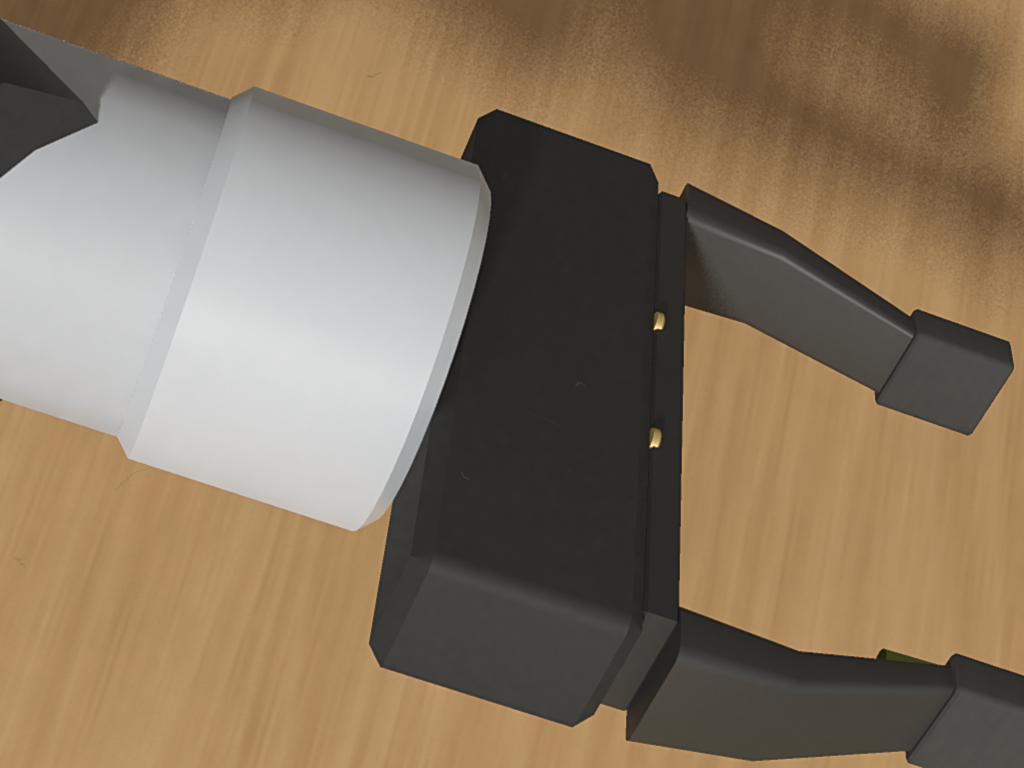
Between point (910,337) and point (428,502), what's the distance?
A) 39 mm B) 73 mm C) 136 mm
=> C
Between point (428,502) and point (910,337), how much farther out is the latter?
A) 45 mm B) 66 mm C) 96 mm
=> C
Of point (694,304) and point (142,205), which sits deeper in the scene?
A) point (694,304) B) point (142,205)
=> A
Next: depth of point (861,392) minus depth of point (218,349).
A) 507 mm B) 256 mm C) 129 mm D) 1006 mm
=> B
